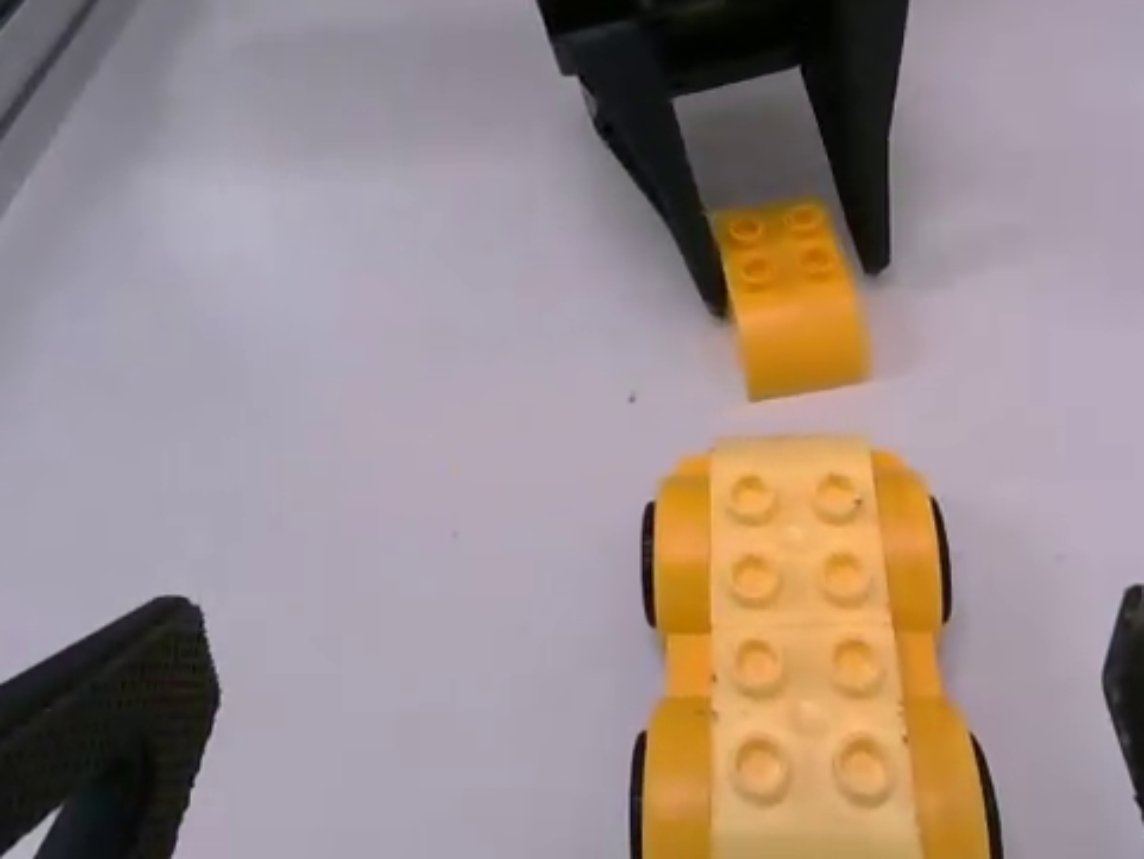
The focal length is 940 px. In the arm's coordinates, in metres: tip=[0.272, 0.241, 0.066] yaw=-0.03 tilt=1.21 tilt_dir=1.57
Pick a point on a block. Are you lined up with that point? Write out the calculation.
Block: at (802, 339)
Where the gripper would land if lowered vertically: (700, 828)
Error right in the image: about 0.029 m
Error up in the image: about 0.115 m
Image right, in the arm's axes = (cos(yaw), sin(yaw)) = (cos(-0.03), sin(-0.03)) = (1.000, -0.030)
Image up, in the arm's axes = (-sin(yaw), cos(yaw)) = (0.030, 1.000)
Move = error right * image right + error up * image up = 0.029 * (1.000, -0.030) + 0.115 * (0.030, 1.000) = (0.032, 0.114) m
Goal = tip + move = (0.272, 0.241) + (0.032, 0.114) = (0.304, 0.355) m
Length of the move = sqrt(0.032^2 + 0.114^2) = 0.118 m
Lined up (within 0.02 m)? 0.118 >= 0.02, so no
